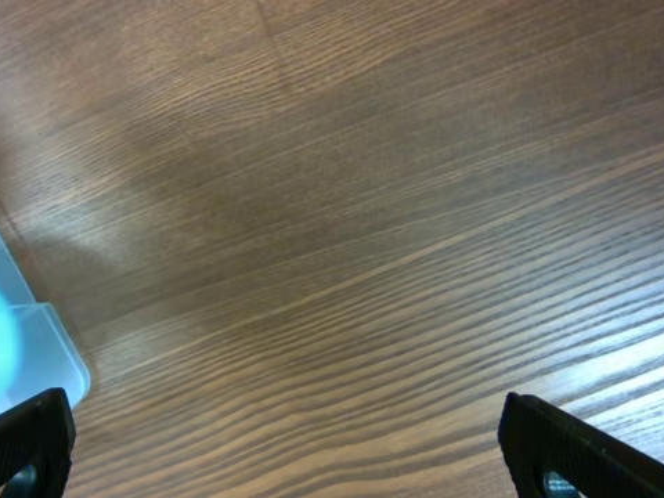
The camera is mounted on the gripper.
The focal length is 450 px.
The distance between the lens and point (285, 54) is two hundred eighty-nine millimetres.
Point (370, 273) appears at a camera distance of two hundred ninety-eight millimetres.
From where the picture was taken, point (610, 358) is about three hundred millimetres away.
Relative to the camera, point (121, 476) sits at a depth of three hundred nine millimetres.
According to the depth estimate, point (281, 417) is three hundred five millimetres from the camera.
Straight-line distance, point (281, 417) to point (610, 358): two hundred seventeen millimetres.
